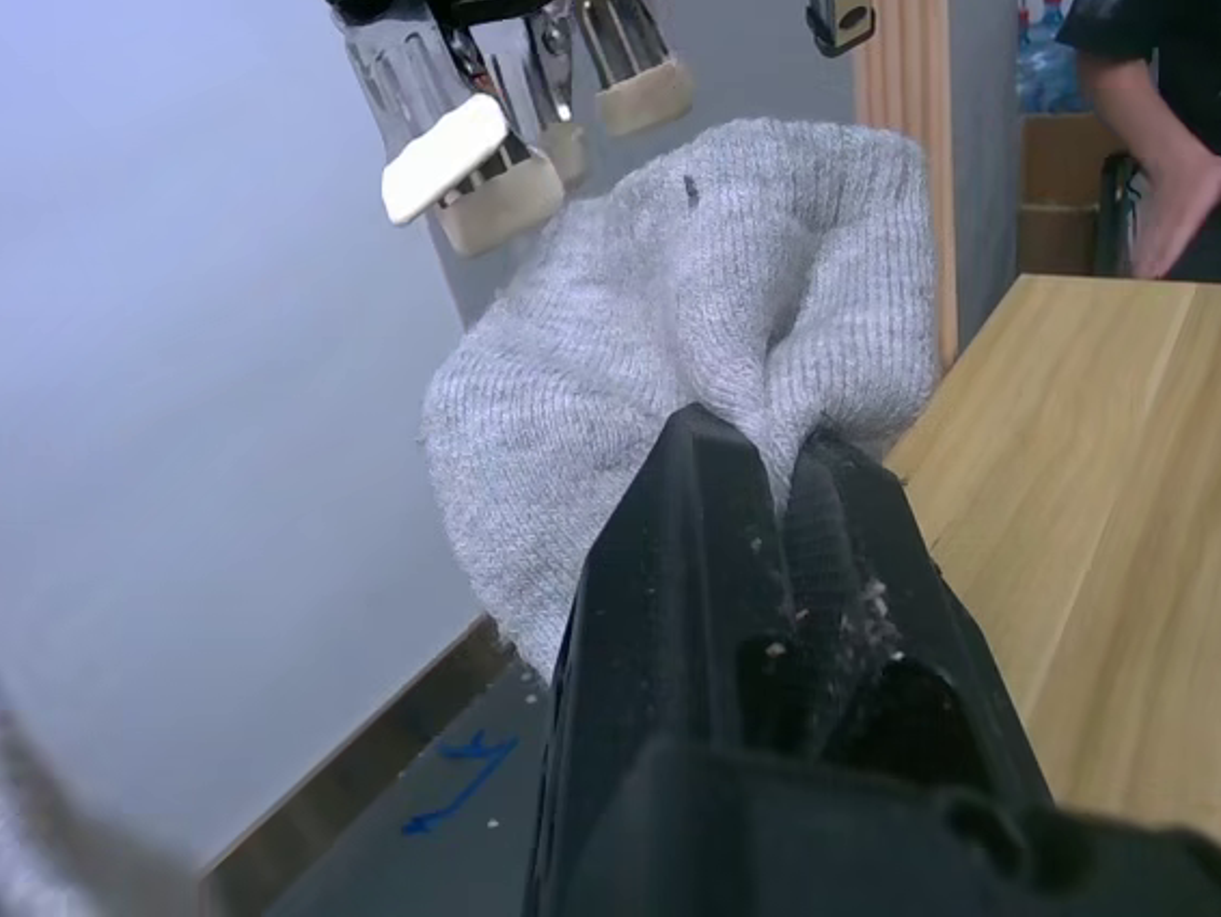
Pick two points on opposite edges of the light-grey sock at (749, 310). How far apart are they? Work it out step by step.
Actual size ≈ 7.7 cm
Endpoints: (445, 518), (924, 191)
Size in pixels = √((924 - 445)² + (518 - 191)²) = 580 px
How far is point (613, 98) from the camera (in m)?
0.16
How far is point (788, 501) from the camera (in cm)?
7.9
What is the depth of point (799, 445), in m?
0.08
